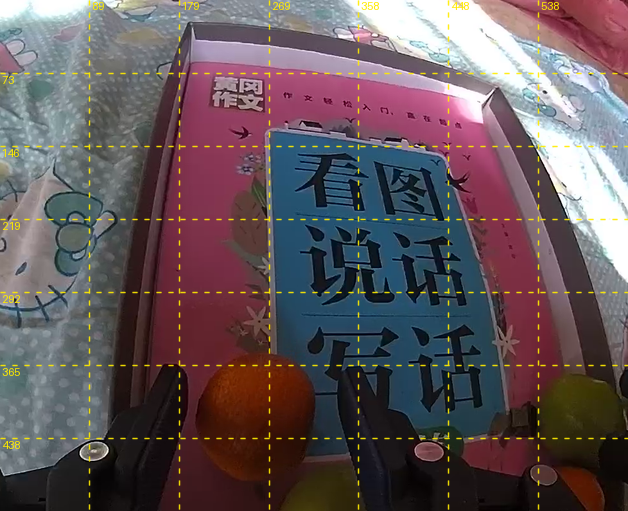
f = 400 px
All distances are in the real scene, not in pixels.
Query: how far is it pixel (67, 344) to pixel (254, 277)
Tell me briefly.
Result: Around 8.0 centimeters, point to point.
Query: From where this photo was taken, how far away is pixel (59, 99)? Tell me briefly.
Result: Roughly 18.6 centimeters from the viewpoint.
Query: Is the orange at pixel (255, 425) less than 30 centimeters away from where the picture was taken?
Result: yes
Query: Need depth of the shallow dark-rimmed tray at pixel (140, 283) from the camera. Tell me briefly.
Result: Roughly 13.4 centimeters.
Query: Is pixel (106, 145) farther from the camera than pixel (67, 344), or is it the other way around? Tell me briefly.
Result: Pixel (106, 145), by depth.
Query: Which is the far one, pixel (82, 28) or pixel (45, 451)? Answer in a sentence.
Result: Pixel (82, 28) is further away.
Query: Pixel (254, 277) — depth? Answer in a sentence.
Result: Its depth is about 16.3 centimeters.
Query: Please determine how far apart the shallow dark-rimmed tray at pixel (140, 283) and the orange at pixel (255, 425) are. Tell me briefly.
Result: Best guess: 6.8 centimeters.
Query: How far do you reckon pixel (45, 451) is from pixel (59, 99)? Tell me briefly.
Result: Close to 19.2 centimeters.
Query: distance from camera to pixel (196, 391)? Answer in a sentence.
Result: The depth is 13.5 centimeters.
